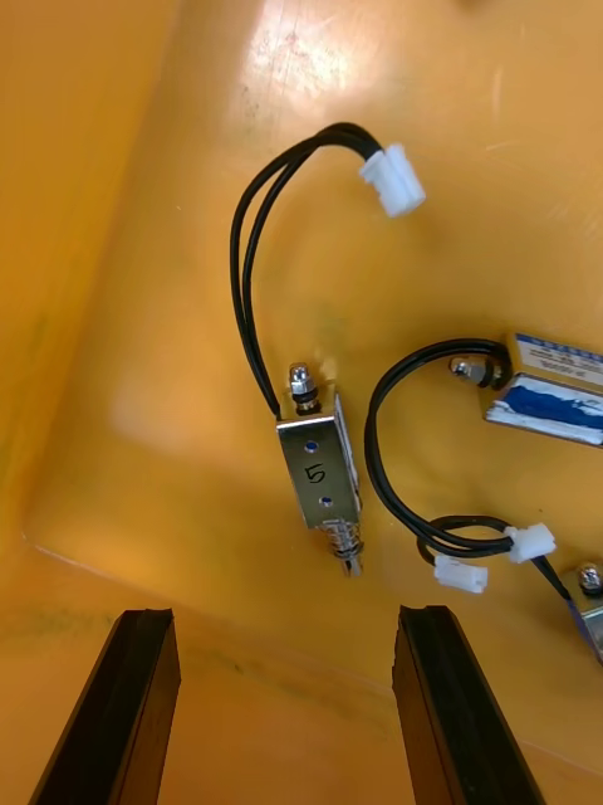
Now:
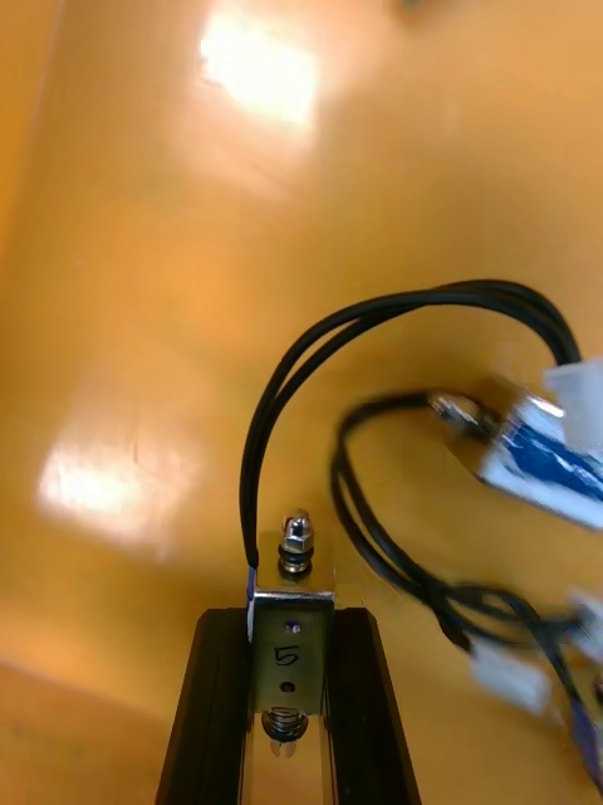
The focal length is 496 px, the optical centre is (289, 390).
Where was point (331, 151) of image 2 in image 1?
[396, 113]
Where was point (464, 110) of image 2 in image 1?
[505, 77]
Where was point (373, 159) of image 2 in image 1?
[431, 119]
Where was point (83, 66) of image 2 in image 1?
[196, 42]
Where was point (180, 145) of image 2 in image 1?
[272, 108]
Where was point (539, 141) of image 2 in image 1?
[566, 103]
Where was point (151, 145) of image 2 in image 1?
[248, 108]
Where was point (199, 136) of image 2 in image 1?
[288, 100]
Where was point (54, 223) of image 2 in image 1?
[162, 174]
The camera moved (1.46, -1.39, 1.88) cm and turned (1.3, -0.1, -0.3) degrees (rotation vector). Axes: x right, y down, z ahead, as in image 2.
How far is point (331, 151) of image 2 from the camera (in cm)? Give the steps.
Same point in image 1: (396, 113)
Lens distortion: small
Without the rotation = (396, 113) rotated by (-1.3, 0.1, 0.3) degrees = (397, 128)
Parallax in x = 397 - 331 = 66 px
Pixels from centre = 397 - 289 = 108 px
Depth = (focal length × move right - pixels from centre × move ahead) / parallax = (496 × 1.46 - 108 × 1.88) / 66 = (724.16 - 203.04) / 66 = 521.12 / 66 = 7.9 cm
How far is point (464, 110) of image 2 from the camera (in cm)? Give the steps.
Same point in image 1: (505, 77)
Lens distortion: small
Without the rotation = (505, 77) rotated by (-1.3, 0.1, 0.3) degrees = (505, 93)
Parallax in x = 505 - 464 = 41 px
Pixels from centre = 505 - 289 = 216 px
Depth = (focal length × move right - pixels from centre × move ahead) / parallax = (496 × 1.46 - 216 × 1.88) / 41 = (724.16 - 406.08) / 41 = 318.08 / 41 = 7.8 cm
